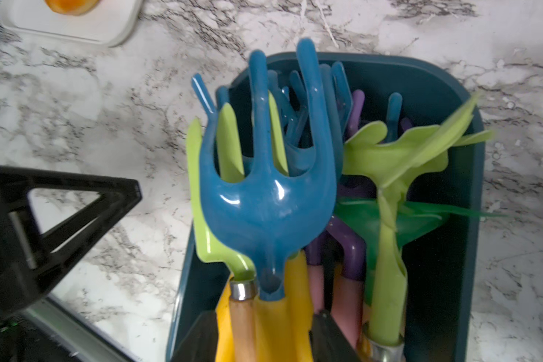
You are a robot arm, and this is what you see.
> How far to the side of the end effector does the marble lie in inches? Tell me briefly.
For the marble: 9.4 in left.
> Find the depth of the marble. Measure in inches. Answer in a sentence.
The depth is 12.0 in.
